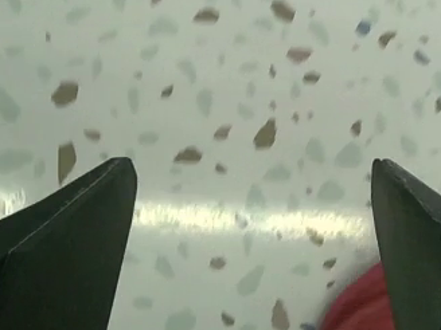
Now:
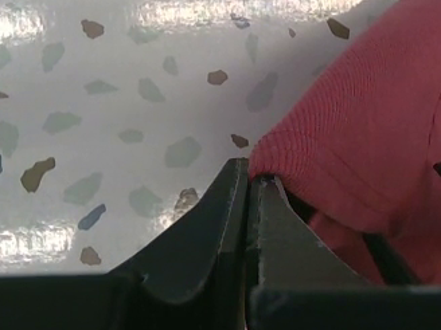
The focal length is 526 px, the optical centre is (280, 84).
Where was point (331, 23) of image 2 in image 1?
[309, 231]
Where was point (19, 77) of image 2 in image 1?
hidden
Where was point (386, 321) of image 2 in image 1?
on the gripper
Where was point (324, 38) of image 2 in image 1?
[303, 243]
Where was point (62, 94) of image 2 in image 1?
hidden
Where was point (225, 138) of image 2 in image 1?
[215, 316]
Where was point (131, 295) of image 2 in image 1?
on the gripper
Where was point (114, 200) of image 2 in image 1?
out of view
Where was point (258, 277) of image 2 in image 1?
on the gripper
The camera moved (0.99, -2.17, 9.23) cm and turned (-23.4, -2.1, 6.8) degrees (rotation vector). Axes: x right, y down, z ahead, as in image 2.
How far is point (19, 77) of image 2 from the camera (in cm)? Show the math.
Same point in image 1: hidden, so can't triangulate
Estimated depth ≈ 24.7 cm
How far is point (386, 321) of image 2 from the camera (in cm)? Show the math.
Same point in image 1: it moves with the camera, so can't triangulate
Estimated depth ≈ 3.2 cm
